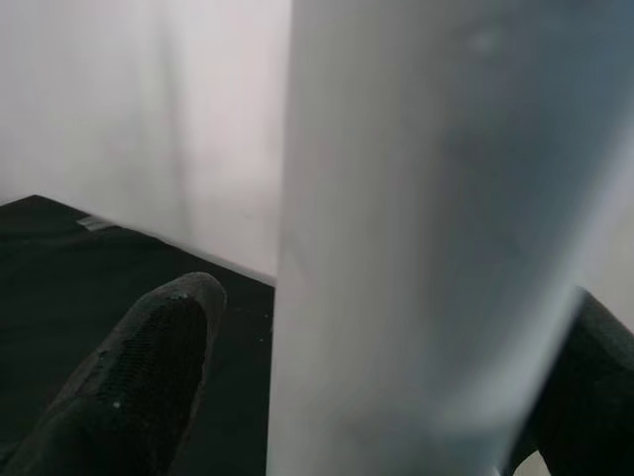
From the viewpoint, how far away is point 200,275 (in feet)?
0.320

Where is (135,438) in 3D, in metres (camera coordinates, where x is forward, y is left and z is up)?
(0.061, 0.029, -0.030)

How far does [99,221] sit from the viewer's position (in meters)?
0.560

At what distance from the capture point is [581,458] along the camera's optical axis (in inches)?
2.63

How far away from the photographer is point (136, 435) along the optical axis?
0.201ft

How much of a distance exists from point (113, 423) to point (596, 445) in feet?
0.247

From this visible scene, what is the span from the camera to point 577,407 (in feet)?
0.226

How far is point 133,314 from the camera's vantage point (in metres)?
0.076

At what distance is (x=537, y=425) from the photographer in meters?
0.084

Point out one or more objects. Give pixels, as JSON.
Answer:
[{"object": "white table leg", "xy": [426, 238]}]

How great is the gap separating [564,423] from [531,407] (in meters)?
0.026

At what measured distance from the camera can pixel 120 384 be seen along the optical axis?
62mm

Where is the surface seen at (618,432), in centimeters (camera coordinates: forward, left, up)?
(6.2, -4.6, -3.0)

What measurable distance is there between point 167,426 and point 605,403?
0.237 ft
